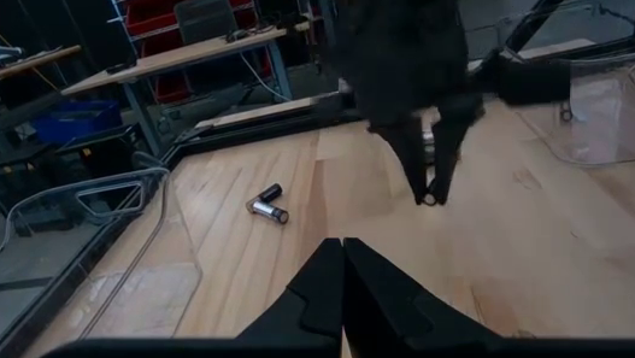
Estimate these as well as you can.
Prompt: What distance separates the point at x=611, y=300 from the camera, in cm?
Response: It's 25.7 cm away.

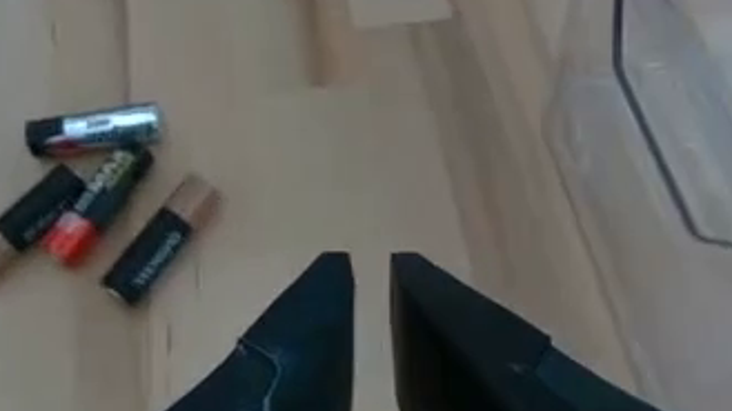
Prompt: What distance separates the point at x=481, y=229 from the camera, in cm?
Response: It's 25.3 cm away.

